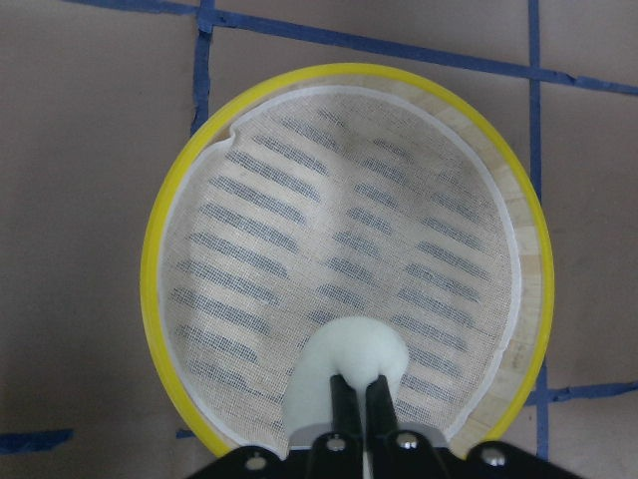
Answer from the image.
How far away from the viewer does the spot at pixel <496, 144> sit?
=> About 26.3 centimetres.
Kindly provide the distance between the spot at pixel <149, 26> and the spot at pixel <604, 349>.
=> About 38.5 centimetres.
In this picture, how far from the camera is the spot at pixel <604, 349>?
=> About 35.1 centimetres.
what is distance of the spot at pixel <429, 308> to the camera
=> About 28.3 centimetres.
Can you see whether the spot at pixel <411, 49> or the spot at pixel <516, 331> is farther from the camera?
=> The spot at pixel <411, 49>.
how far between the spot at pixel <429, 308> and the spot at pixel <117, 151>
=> About 20.3 centimetres.
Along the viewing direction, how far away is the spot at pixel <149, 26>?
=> About 26.4 centimetres.
